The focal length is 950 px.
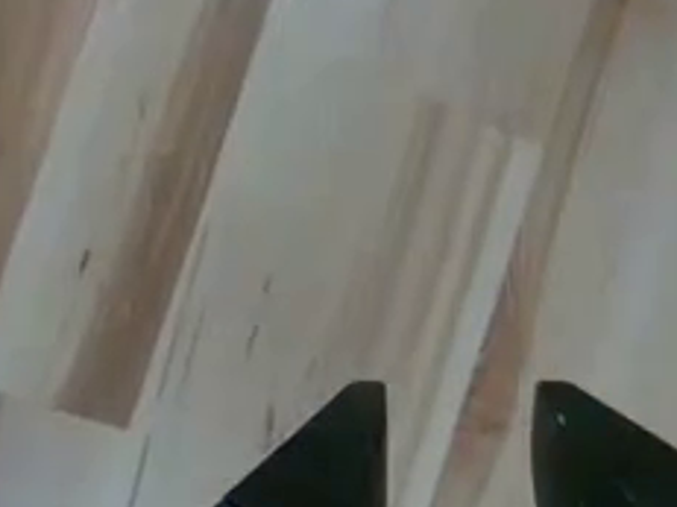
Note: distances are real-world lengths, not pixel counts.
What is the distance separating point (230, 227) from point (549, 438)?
0.18 m

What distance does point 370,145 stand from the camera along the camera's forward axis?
0.27 meters

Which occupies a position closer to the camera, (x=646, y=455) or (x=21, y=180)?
(x=646, y=455)

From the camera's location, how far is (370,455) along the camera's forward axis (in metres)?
0.09

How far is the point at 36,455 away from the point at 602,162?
0.596 ft

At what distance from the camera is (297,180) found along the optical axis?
0.884 ft

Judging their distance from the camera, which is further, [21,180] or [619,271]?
[619,271]

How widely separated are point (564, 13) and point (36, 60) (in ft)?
0.49

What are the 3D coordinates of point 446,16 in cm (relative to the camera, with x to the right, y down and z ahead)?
(3.2, -6.9, 27.5)

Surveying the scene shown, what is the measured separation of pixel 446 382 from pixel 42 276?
0.384ft

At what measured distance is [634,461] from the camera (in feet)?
0.27

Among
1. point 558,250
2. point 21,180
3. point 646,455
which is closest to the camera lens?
point 646,455

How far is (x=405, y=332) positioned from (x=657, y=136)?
0.10m

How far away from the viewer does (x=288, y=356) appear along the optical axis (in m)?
0.27

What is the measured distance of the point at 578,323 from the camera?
28.1cm

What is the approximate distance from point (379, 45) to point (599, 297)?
0.10 m

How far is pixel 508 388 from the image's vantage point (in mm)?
279

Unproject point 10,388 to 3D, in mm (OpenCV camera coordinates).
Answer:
(-88, 36, 260)

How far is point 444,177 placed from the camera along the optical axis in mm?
275

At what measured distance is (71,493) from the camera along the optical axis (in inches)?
10.32

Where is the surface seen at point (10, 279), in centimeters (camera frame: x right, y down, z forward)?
(-8.8, 0.7, 26.0)

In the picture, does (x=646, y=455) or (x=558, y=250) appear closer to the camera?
(x=646, y=455)

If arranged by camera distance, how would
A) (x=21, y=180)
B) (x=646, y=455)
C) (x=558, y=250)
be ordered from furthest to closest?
(x=558, y=250), (x=21, y=180), (x=646, y=455)
